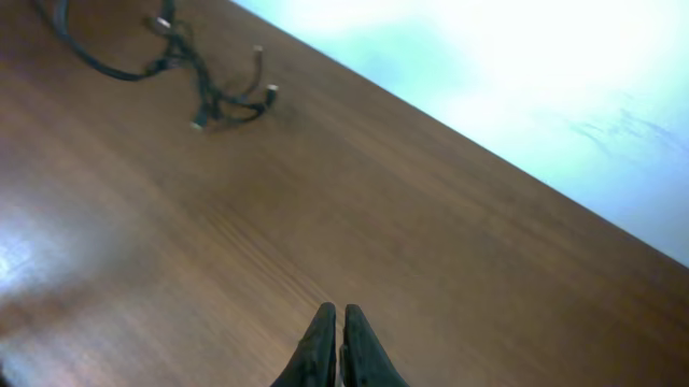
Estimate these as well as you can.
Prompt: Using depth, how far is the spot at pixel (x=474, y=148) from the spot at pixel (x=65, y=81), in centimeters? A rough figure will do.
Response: 81

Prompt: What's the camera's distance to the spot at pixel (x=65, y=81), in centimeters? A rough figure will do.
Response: 68

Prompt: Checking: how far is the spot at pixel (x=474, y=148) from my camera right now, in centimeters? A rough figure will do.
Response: 65

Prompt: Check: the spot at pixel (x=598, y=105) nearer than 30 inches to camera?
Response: Yes.

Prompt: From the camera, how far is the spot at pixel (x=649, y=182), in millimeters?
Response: 494

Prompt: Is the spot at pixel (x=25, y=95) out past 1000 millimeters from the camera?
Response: No.

